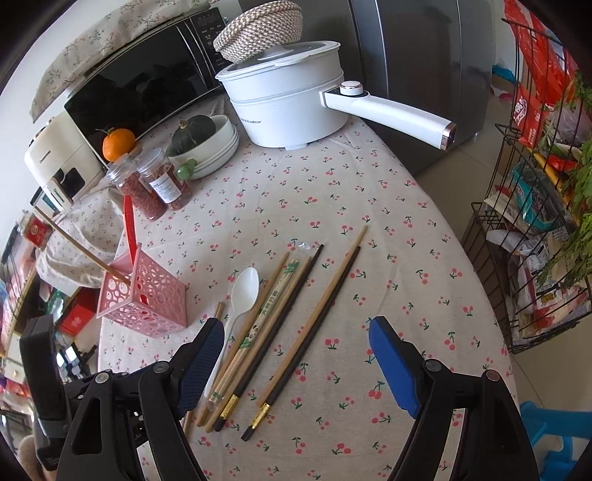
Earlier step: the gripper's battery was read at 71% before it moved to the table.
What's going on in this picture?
A dark gripper with blue pads reaches over a patterned tablecloth where chopsticks and a white spoon lie near a pink basket, with a white pot and a microwave behind them.

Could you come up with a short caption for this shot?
A robot's-eye view of a kitchen table with a cherry-print cloth.

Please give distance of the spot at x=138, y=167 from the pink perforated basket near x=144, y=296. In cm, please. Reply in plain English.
They're about 24.6 cm apart.

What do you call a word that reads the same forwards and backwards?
It's called a palindrome.

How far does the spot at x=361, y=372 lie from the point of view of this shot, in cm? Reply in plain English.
The spot at x=361, y=372 sits about 19.1 cm away.

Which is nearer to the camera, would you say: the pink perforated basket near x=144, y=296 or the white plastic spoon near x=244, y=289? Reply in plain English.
The nearer one is the pink perforated basket.

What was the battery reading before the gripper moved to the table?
71%

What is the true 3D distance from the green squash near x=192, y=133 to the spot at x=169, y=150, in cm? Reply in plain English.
My estimate is 7.0 cm.

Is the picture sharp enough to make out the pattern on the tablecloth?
Yes, the small red cherry pattern is clear enough to make out.

